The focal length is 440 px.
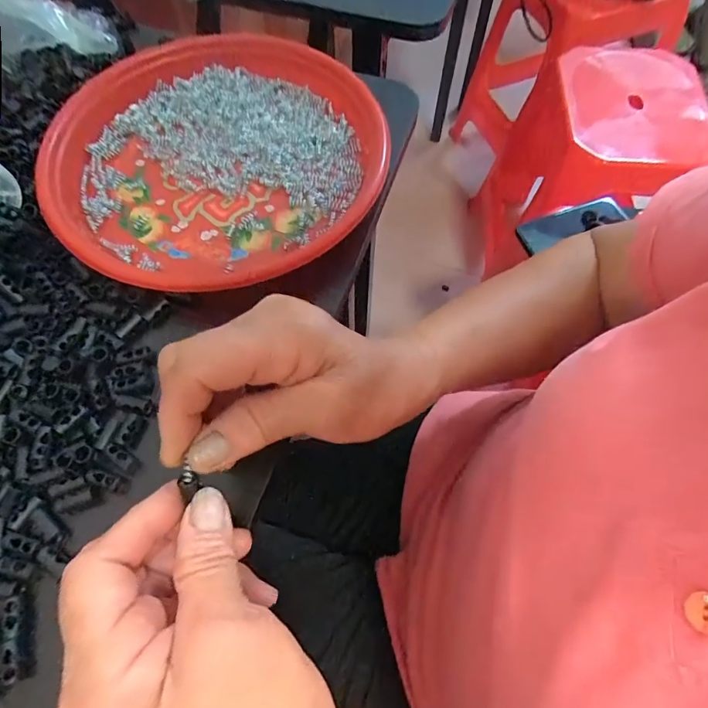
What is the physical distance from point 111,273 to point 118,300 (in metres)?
0.017

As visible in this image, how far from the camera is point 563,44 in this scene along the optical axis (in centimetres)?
112.6

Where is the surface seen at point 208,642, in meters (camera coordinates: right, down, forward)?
(-0.047, 0.092, 0.142)

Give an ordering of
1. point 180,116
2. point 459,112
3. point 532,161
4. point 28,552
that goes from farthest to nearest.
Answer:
point 459,112, point 532,161, point 180,116, point 28,552

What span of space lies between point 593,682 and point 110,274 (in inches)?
12.07

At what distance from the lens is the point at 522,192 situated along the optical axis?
4.206 feet

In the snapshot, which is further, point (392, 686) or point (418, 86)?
point (418, 86)

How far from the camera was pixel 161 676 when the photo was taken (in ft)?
0.453

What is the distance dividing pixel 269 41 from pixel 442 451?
370mm

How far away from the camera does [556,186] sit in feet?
2.678

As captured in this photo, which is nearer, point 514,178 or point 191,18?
point 191,18

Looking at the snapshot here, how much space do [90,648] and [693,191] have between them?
1.119ft

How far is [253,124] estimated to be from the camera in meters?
0.342

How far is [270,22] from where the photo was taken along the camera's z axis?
0.447m

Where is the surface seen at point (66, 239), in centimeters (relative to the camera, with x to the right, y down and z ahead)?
(-18.0, -7.2, 27.7)

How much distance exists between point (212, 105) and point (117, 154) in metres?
0.082

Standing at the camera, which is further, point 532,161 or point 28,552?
point 532,161

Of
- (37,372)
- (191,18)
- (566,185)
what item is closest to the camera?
(37,372)

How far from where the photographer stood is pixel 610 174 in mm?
737

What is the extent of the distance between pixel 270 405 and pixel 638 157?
0.887 meters

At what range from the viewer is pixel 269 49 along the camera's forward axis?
14.51 inches

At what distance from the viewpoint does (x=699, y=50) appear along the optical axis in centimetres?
136.8

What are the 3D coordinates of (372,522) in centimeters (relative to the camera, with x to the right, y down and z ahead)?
(1.7, 14.8, 39.0)
